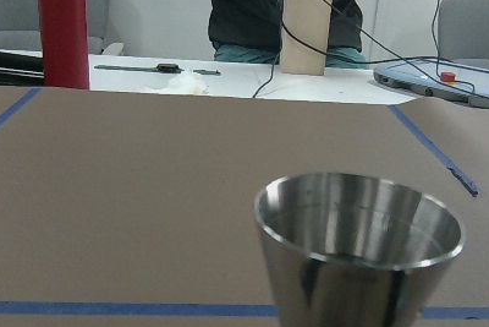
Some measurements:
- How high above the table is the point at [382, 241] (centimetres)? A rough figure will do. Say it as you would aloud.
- Eleven centimetres
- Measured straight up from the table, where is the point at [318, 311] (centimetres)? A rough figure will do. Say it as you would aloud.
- Eleven centimetres
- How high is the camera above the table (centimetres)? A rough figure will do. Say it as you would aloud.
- Eighteen centimetres
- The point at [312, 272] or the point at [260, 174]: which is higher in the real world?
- The point at [312, 272]
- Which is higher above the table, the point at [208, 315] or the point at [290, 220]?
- The point at [290, 220]
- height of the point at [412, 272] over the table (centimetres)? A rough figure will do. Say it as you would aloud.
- Twelve centimetres
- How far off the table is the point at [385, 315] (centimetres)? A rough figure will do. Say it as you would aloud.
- Eleven centimetres
